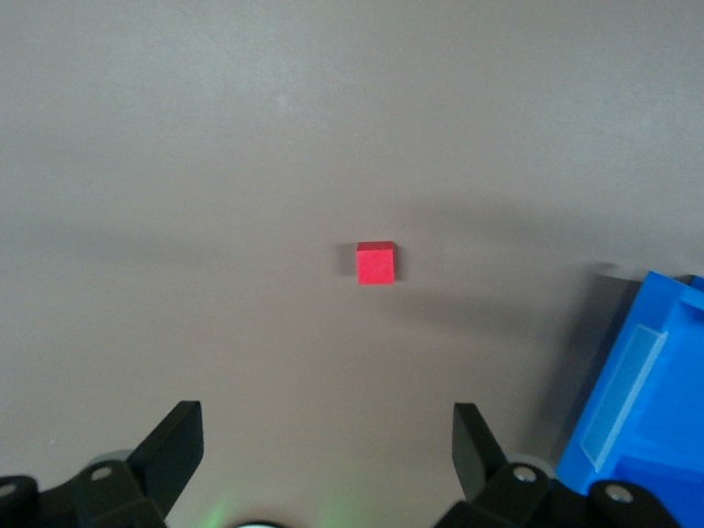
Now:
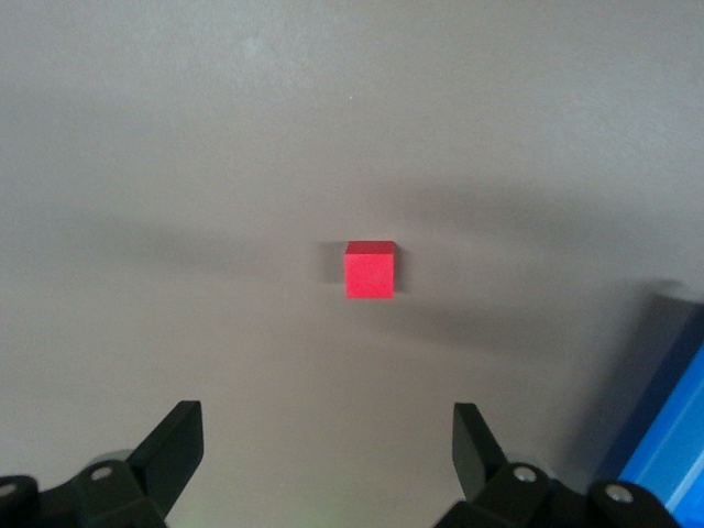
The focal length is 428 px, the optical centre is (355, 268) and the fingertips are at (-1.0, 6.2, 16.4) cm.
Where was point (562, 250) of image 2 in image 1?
[525, 243]
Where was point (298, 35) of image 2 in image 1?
[316, 92]
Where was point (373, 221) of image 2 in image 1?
[376, 226]
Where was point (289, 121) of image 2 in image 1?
[310, 153]
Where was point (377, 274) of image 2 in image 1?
[381, 266]
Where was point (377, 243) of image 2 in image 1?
[380, 243]
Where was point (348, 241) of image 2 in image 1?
[357, 242]
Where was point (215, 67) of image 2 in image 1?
[254, 116]
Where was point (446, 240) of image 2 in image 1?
[434, 239]
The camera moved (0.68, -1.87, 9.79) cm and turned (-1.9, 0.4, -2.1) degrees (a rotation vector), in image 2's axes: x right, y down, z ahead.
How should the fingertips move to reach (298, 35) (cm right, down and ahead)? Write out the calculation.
Same point in image 1: (316, 92)
Lens distortion: small
With the camera's turn undone = (316, 92) rotated by (1.9, -0.4, 2.1) degrees = (319, 74)
Parallax in y = 74 − 35 = 39 px
Pixels from centre = 74 − 268 = -194 px
Depth = (focal length × move down − pixels from centre × move ahead) / parallax = (428 × (-1.87) − (-194) × 9.79) / 39 = (-800.36 − (-1899.26)) / 39 = 1098.9 / 39 = 28.2 cm
Right of the camera ≈ -3.8 cm
Down from the camera ≈ -15.5 cm
Offset = (right, down, depth) − fingertips = (-3.8, -15.5, 28.2) − (-1.0, 6.2, 16.4) = (-2.8, -21.7, 11.8) cm
Between the fingers? no
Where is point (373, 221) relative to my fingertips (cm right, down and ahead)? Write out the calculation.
Same point in image 1: (376, 226)
Lens distortion: small
With the camera's turn undone = (376, 226) rotated by (1.9, -0.4, 2.1) degrees = (375, 212)
Parallax in y = 212 − 221 = -9 px, too small to triangulate
Depth by eye ≈ 32.9 cm
Right of the camera = (x − centre x) × depth / focal length = (373 − 355) × 32.9 / 428 = 1.4 cm
Down from the camera = (y − centre y) × depth / focal length = (221 − 268) × 32.9 / 428 = -3.6 cm
Offset = (right, down, depth) − fingertips = (1.4, -3.6, 32.9) − (-1.0, 6.2, 16.4) = (2.4, -9.8, 16.5) cm
Between the fingers? no
